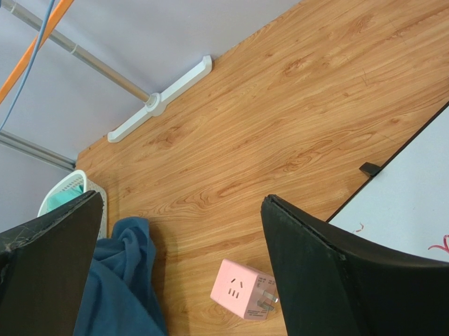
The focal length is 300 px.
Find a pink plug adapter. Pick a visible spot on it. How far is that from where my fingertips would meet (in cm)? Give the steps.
Where the fingertips would meet: at (178, 201), depth ≈ 14.9 cm
Pink plug adapter: at (242, 292), depth ≈ 38.5 cm
Forward = object depth - fingertip depth = 38.5 - 14.9 = 23.6 cm
Right of the fingertips ≈ 8.1 cm
Down from the fingertips ≈ 14.4 cm
Straight-line distance = sqrt(forward^2 + right^2 + down^2) = sqrt(23.6^2 + 8.1^2 + 14.4^2) = 28.8 cm
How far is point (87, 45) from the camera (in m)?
0.669
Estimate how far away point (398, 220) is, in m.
0.289
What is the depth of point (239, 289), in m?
0.390
